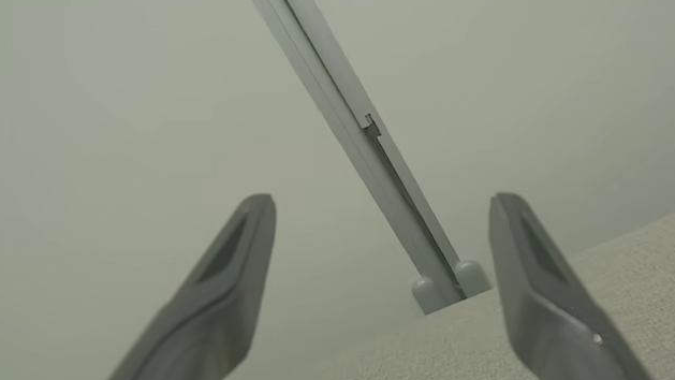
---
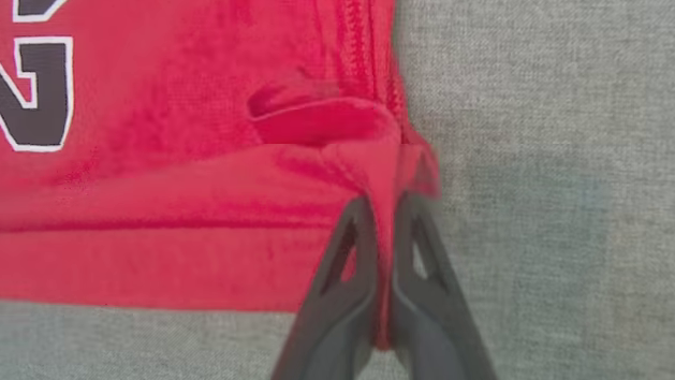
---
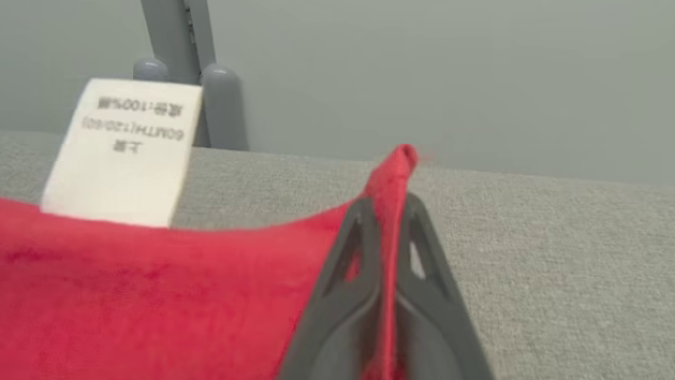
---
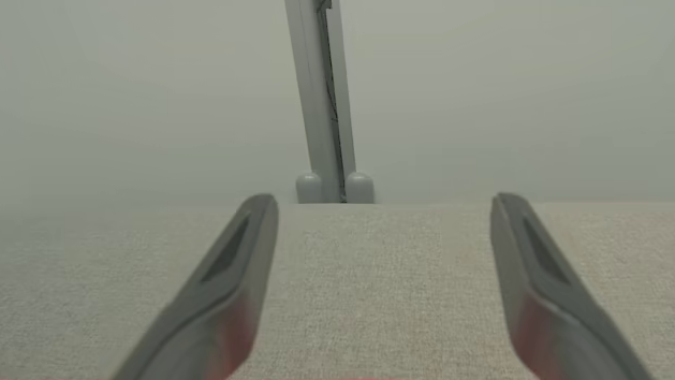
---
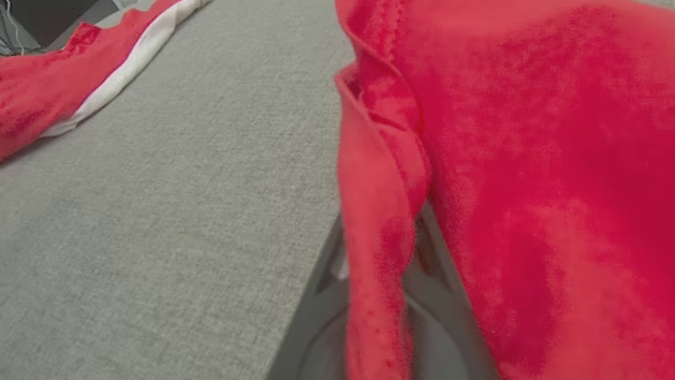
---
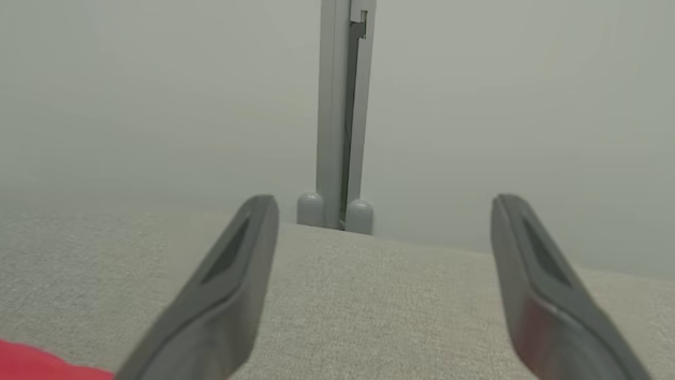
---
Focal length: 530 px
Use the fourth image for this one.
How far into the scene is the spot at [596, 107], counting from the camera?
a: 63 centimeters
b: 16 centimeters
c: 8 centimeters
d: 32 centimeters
a
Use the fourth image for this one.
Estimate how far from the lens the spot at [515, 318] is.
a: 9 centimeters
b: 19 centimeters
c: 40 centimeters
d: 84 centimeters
a
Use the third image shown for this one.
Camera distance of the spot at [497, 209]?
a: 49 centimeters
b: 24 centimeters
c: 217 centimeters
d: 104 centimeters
b
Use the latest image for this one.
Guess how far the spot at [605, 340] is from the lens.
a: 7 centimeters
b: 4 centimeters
a
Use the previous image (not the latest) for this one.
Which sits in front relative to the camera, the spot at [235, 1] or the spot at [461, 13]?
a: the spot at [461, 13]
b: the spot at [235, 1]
a
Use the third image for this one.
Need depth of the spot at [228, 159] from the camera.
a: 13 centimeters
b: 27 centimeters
b
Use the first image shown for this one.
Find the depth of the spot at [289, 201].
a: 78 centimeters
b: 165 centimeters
a
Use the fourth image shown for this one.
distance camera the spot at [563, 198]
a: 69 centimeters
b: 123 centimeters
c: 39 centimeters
a
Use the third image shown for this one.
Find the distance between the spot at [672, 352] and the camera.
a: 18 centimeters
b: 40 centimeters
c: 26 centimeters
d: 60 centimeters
a
